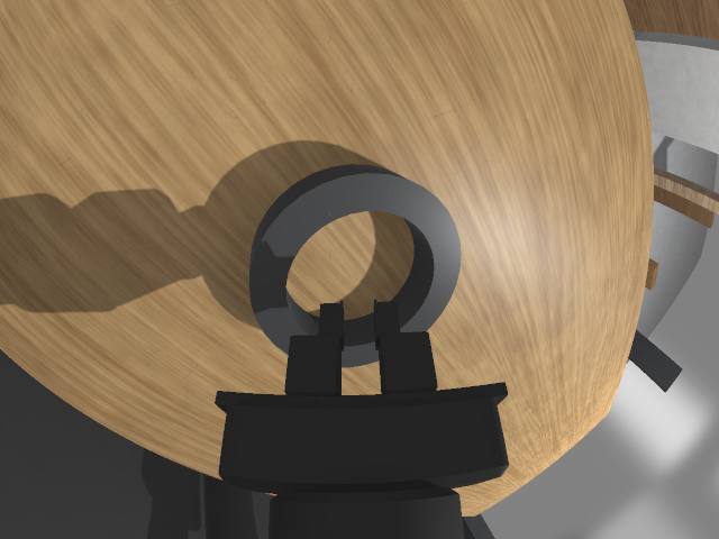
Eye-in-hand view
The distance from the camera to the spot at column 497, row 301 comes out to 225 mm.
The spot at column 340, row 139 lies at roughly 137 mm from the camera.
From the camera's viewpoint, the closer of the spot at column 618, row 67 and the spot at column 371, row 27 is the spot at column 371, row 27.
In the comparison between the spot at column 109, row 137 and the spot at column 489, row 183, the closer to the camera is the spot at column 109, row 137.
